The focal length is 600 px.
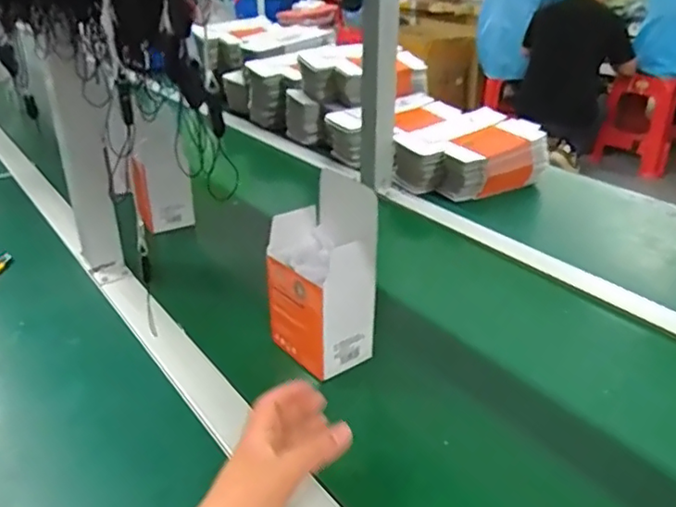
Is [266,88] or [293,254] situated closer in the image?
[293,254]

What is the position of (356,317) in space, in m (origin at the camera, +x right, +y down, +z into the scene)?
(0.017, 0.060, 0.557)

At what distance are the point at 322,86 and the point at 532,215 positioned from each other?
1.434 ft

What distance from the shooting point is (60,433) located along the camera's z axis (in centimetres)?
49.2

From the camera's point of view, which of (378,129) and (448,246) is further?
(448,246)

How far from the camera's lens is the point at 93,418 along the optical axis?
521mm

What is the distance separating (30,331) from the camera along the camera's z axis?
632 mm

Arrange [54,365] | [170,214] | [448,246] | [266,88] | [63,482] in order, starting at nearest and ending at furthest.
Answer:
[63,482], [54,365], [170,214], [448,246], [266,88]

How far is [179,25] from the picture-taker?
0.288 m

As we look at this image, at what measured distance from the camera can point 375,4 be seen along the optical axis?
822 millimetres

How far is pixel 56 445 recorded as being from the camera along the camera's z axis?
1.576ft

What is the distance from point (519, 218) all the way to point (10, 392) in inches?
30.95

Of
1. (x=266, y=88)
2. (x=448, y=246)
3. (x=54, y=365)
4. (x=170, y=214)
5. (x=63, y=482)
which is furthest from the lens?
(x=266, y=88)

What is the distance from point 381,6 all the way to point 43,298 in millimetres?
572

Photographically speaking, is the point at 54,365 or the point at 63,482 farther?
the point at 54,365

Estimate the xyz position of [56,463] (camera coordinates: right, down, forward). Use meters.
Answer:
(-0.219, 0.163, 0.467)

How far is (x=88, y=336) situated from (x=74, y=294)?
94 mm

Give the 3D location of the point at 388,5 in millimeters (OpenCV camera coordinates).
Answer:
(70, -344, 831)

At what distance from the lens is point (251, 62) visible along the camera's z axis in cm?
127.4

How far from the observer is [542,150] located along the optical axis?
965 millimetres

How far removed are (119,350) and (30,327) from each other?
12.2cm

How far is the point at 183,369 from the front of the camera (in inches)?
25.53

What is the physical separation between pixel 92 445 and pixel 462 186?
62.9cm
